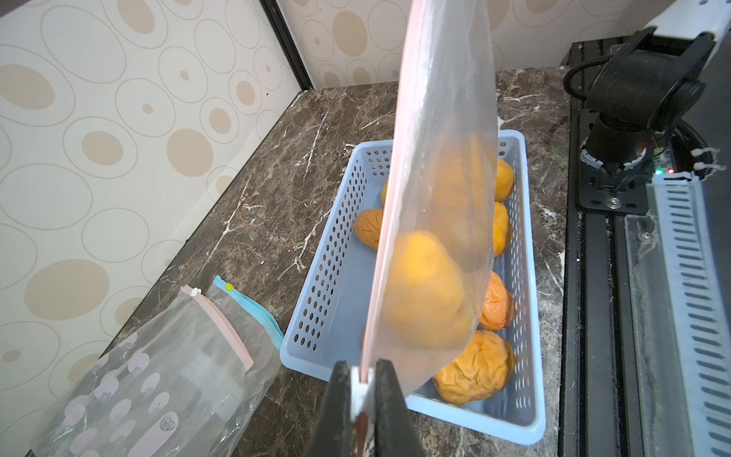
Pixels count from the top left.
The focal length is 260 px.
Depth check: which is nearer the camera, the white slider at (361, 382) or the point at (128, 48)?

the white slider at (361, 382)

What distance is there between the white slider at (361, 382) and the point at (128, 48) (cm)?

71.2 cm

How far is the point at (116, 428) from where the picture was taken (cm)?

32.3 cm

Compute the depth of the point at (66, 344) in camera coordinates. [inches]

18.7 in

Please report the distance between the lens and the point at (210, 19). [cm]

60.8 cm

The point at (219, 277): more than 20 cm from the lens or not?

yep

